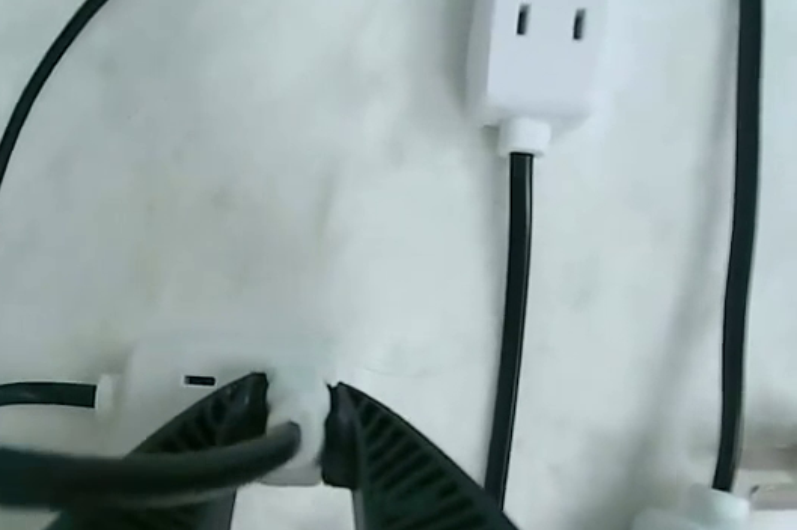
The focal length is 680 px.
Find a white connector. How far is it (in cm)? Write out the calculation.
Location: (537, 41)
Endpoints: (471, 49), (601, 60)
Size in pixels = sqrt((601 - 471)^2 + (60 - 49)^2) = 130 px
Actual size: about 2.7 cm
Depth = focal length * actual size / size in pixels = 680 * 2.7 / 130 = 14.1 cm
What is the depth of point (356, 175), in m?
0.16
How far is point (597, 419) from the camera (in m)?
0.16
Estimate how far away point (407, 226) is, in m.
0.16
